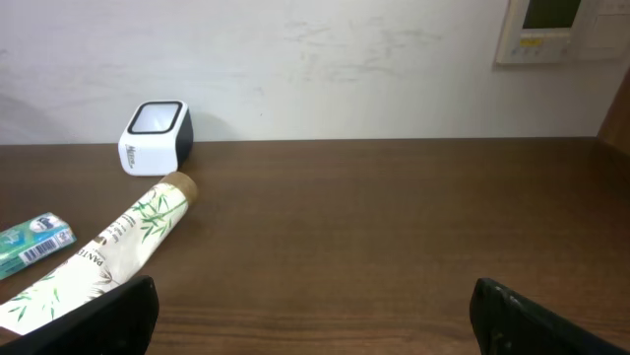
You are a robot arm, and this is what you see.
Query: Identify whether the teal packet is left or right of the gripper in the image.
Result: Left.
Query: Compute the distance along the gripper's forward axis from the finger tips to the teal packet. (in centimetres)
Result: About 21.1cm.
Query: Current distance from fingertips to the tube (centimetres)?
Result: About 27.9cm.
